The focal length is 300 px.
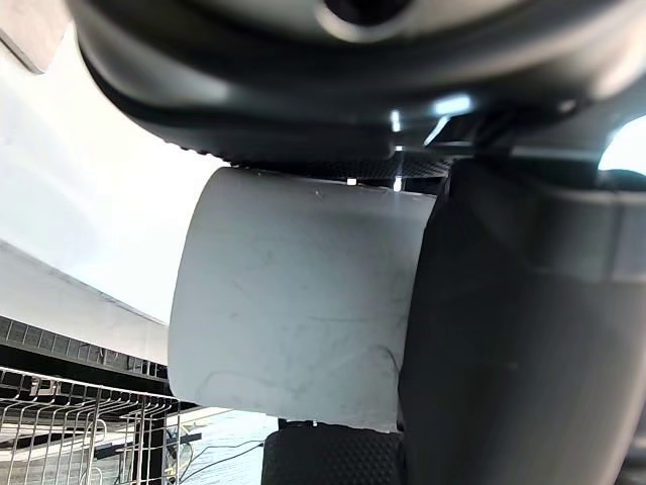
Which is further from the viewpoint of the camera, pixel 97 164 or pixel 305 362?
pixel 97 164

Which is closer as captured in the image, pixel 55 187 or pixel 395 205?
pixel 395 205

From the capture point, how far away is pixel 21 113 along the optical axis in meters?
0.102

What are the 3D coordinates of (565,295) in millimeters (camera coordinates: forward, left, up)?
(42, -32, -5)

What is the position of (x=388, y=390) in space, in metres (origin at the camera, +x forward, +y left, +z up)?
(0.066, -0.011, -0.029)

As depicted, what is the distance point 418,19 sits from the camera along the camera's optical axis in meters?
0.040

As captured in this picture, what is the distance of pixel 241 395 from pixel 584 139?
0.082 metres

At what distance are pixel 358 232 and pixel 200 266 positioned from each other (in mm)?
39

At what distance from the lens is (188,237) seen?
73mm

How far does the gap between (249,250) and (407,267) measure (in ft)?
0.122

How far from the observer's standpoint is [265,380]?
7.0cm

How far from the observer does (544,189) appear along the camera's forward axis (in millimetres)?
42

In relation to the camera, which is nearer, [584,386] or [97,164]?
[584,386]

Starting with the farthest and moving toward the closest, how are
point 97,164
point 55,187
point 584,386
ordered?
point 97,164
point 55,187
point 584,386

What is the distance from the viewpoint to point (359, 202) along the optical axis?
74 mm

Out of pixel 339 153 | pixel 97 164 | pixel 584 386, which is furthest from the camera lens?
pixel 97 164

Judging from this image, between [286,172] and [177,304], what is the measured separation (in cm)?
4.3

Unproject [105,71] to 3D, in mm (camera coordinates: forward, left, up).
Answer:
(50, 39, 32)

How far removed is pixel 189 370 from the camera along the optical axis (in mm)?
72

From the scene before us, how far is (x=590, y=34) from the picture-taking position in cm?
3.7

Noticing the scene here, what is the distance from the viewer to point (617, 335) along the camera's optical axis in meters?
0.040

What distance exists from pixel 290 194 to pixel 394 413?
56mm
